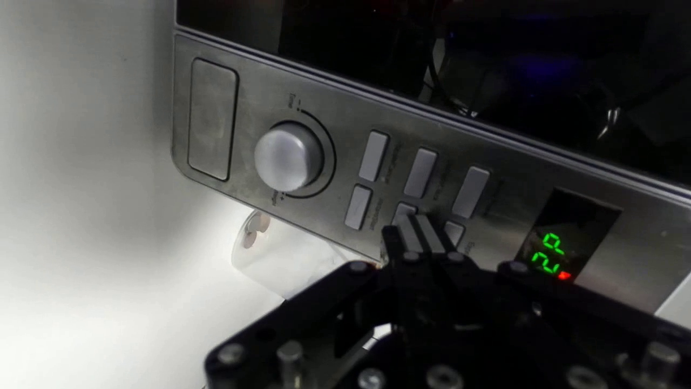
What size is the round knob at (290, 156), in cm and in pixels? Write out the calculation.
Actual size ≈ 3.5 cm
Edge pixels: (259, 176), (317, 139)
Size in pixels = √((317 - 259)² + (176 - 139)²) = 69 px
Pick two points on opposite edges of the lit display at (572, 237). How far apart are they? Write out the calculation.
Actual size ≈ 2.5 cm
Edge pixels: (538, 218), (594, 250)
Size in pixels = √((594 - 538)² + (250 - 218)²) = 64 px
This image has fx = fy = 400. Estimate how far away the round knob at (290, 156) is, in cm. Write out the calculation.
Distance = focal length · actual size / size in pixels = 400 · 3.5 / 69 = 20.3 cm
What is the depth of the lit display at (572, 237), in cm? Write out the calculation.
Distance = focal length · actual size / size in pixels = 400 · 2.5 / 64 = 15.6 cm
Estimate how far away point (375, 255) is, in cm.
20.1
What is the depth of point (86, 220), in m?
0.21
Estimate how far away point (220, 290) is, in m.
0.40
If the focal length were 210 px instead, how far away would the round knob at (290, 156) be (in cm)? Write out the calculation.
Distance = focal length · actual size / size in pixels = 210 · 3.5 / 69 = 10.7 cm
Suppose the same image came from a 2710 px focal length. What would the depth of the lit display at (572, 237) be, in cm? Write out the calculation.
Distance = focal length · actual size / size in pixels = 2710 · 2.5 / 64 = 105.9 cm
